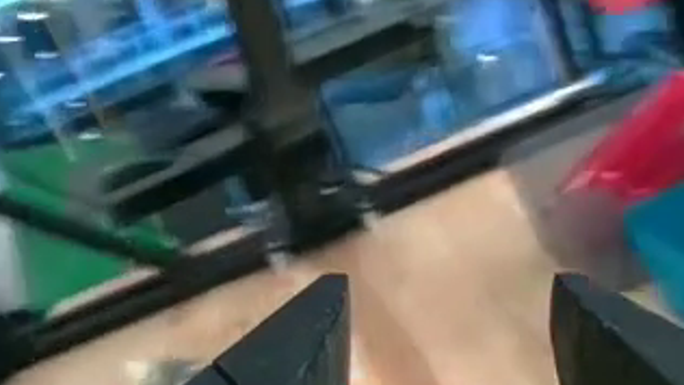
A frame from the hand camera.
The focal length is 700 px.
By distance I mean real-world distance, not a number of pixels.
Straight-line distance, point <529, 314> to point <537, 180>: 11.3cm.
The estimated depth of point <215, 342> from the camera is 64.3cm.
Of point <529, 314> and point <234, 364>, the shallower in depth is point <234, 364>.
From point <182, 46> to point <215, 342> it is 320.9cm.
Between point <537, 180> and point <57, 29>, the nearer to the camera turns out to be point <537, 180>.
